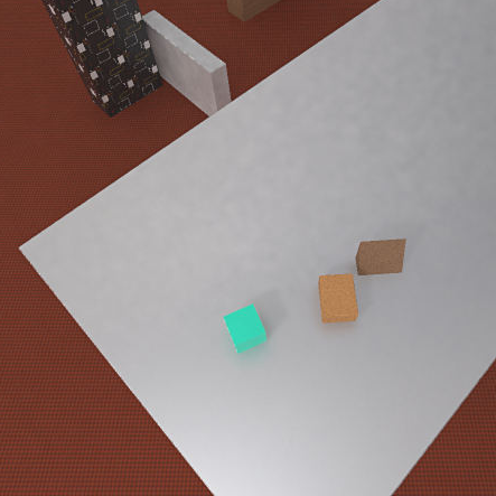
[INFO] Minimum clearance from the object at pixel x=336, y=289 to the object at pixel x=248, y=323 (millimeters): 96mm
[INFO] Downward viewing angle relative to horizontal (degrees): 63°
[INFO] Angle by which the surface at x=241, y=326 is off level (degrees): 0°
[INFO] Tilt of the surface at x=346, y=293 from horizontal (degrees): 0°
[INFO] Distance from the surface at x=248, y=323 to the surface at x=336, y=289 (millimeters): 154mm
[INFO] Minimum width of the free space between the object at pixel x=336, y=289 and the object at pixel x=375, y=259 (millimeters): 19mm
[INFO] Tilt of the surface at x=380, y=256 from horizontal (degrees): 61°
